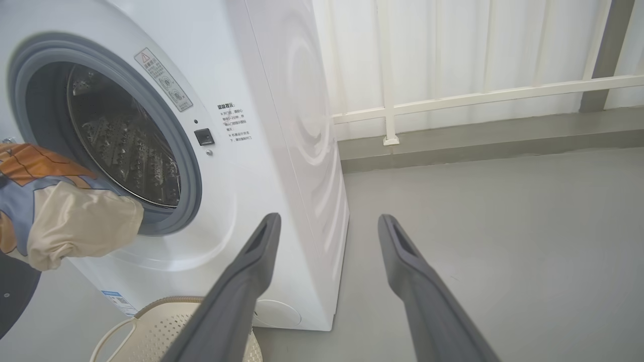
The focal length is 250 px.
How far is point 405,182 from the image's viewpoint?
940 millimetres

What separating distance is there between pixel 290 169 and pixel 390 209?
1.830 feet

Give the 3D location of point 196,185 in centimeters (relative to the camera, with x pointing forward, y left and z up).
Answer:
(37.2, 18.7, -0.7)

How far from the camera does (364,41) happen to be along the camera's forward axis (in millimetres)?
946

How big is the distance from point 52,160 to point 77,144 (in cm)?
17.5

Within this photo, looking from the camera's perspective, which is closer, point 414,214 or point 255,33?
point 255,33

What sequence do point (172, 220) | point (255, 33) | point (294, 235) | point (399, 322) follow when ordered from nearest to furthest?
1. point (255, 33)
2. point (294, 235)
3. point (172, 220)
4. point (399, 322)

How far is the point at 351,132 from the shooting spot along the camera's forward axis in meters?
1.156

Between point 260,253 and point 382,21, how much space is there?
3.416 ft

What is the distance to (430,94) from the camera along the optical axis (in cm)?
101.0

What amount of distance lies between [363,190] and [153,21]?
31.74 inches

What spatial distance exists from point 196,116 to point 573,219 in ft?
2.937

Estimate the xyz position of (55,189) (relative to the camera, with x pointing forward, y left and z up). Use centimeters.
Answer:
(29.3, 33.1, -1.1)

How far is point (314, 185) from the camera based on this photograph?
1.490ft

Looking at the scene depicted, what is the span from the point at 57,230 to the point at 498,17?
1.267 metres

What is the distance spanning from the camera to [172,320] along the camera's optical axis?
52.2 cm

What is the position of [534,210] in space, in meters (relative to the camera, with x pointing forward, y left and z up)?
(0.680, -0.608, -0.083)

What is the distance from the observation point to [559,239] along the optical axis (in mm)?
578

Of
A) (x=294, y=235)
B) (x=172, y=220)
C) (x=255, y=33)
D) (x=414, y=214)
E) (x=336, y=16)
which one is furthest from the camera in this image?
(x=336, y=16)

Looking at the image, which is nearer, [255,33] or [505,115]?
[255,33]

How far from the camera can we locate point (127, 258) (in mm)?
486

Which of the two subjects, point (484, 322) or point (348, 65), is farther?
point (348, 65)

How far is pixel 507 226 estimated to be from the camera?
65.3 centimetres
